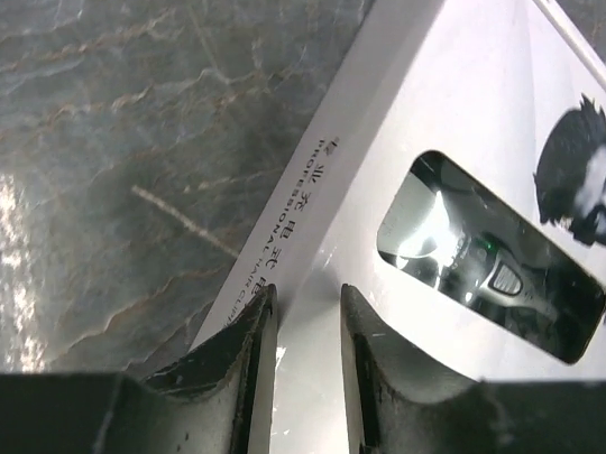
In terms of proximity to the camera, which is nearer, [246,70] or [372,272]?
[372,272]

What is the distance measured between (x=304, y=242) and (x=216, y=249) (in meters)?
0.061

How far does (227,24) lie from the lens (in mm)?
181

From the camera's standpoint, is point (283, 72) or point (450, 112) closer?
point (450, 112)

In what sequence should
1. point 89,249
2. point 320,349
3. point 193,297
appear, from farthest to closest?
point 193,297, point 89,249, point 320,349

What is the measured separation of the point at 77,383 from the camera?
0.034 meters

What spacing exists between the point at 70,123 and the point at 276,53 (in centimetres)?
8.7

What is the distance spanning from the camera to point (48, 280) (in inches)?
6.69

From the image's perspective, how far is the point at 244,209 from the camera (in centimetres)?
19.7

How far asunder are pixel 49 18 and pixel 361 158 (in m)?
0.119

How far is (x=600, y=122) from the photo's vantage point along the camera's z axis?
20.3 centimetres

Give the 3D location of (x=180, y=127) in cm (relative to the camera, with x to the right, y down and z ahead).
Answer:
(-4.9, -4.0, 18.0)

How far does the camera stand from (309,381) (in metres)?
0.150

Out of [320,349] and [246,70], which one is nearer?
[320,349]

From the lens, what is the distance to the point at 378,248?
0.157 metres

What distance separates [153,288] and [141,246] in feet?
0.062

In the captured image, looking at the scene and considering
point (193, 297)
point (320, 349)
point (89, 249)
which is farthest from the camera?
point (193, 297)

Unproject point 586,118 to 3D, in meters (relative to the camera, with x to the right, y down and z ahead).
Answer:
(0.131, -0.050, 0.199)

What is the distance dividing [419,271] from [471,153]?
0.051 metres

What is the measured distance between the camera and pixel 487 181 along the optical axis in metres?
0.179

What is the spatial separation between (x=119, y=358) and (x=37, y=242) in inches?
2.27

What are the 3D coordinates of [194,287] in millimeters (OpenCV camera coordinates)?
(-47, 27, 194)

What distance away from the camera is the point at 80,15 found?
0.160 meters
